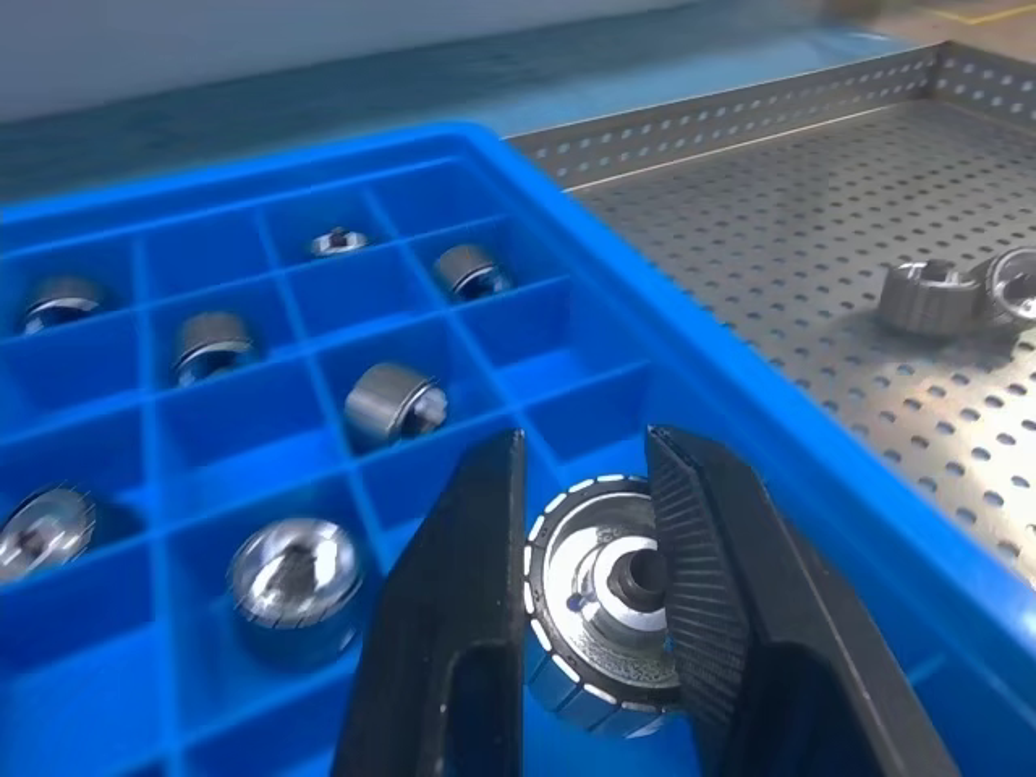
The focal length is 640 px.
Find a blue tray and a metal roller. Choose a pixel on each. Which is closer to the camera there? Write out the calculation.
Blue tray: at (117, 433), depth: about 19.4 cm
Metal roller: at (599, 659), depth: about 9.0 cm
Depths: 9.0 < 19.4
Closer: metal roller
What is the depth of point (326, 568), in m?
0.160
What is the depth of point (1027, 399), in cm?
24.8
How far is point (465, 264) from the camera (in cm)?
25.5
